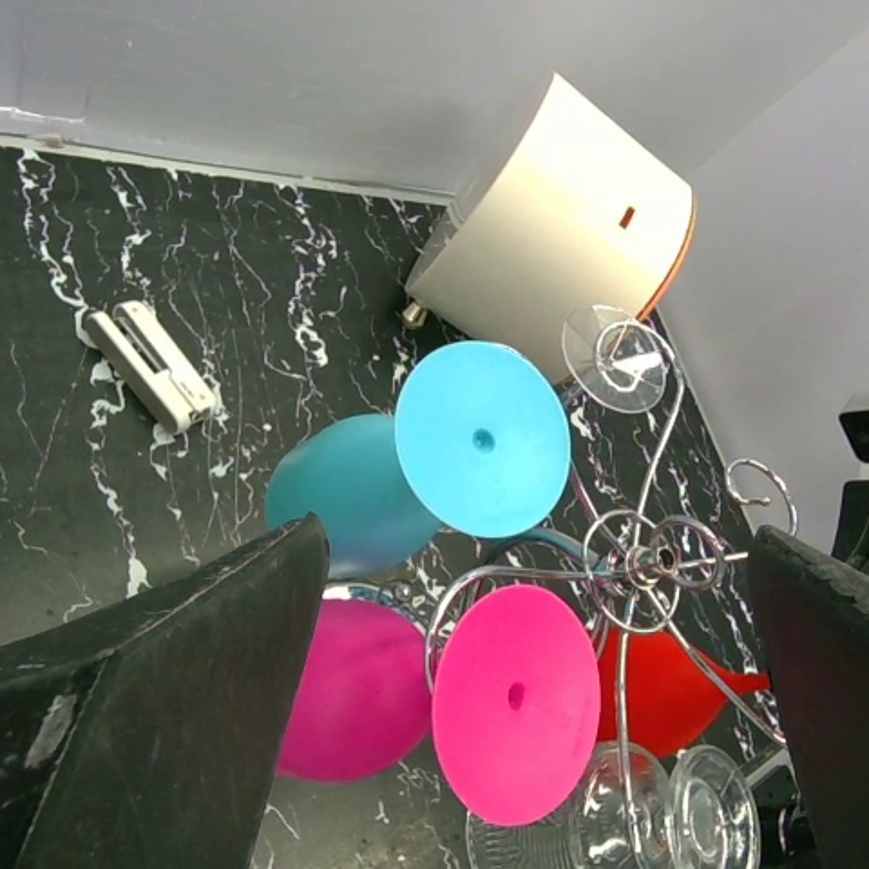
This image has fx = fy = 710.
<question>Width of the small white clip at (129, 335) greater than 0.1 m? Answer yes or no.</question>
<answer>No.</answer>
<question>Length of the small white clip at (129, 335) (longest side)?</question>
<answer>0.100 m.</answer>
